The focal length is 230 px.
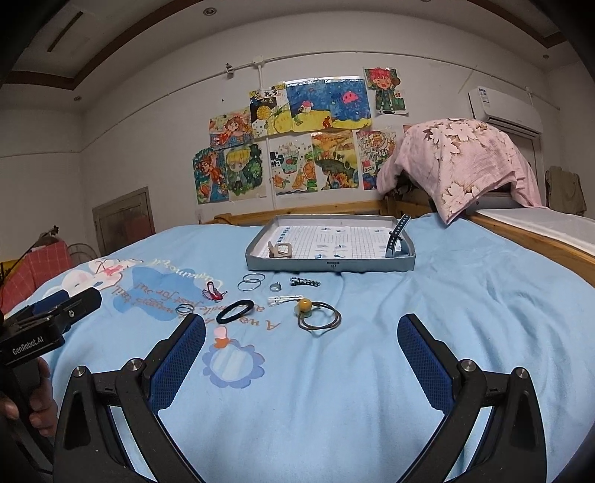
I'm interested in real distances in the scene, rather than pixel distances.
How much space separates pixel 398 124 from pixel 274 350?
1.460 m

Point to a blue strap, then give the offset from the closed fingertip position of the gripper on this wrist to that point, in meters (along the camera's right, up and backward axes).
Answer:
[396,236], offset (0.183, 0.066, -0.277)

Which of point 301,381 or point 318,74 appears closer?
point 301,381

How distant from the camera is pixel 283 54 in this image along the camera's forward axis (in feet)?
3.653

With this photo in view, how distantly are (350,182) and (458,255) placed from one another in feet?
3.491

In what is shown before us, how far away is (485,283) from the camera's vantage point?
0.233 meters

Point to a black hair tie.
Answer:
[235, 311]

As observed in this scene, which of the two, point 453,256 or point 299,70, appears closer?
point 453,256

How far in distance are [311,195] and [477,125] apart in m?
1.015

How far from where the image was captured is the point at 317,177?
1.336 meters

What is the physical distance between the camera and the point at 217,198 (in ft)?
4.735

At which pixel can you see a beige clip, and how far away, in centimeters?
[280,251], 49.5 centimeters

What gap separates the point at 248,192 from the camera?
1.408m

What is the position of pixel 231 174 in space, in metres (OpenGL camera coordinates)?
(-0.440, 0.503, -1.386)

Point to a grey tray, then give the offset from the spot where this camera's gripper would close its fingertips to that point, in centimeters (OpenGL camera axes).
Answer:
(329, 265), offset (5.6, 1.2, -30.3)

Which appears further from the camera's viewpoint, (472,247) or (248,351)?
(472,247)

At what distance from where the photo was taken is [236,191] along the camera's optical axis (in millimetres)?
1416

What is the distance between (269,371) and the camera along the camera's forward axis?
199mm

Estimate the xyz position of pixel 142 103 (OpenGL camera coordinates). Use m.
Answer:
(-1.325, 1.250, -1.285)

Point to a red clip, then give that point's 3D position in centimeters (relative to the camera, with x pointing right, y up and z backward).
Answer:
(214,292), at (-15.7, -7.5, -40.2)

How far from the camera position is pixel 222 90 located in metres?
1.226

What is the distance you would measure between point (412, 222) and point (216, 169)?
1261 mm

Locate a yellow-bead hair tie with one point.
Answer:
[318, 314]
